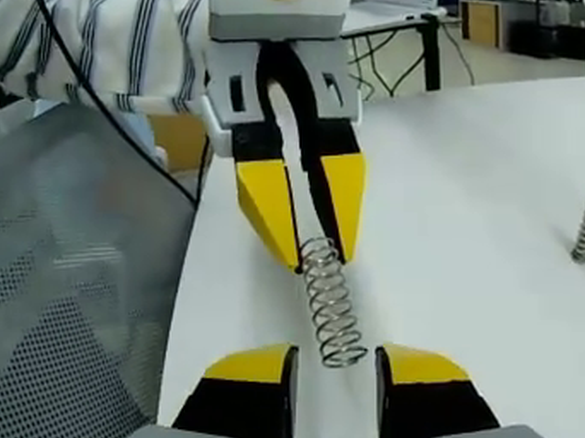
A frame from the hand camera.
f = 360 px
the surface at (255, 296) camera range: 10.5 in
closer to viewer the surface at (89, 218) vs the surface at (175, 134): The surface at (89, 218)
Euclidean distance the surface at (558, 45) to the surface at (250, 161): 198.6 in
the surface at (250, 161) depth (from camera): 6.0 in
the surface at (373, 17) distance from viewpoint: 19.7 in
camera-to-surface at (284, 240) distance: 5.6 in
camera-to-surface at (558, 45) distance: 128.6 in
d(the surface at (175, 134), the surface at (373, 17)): 72.8 in
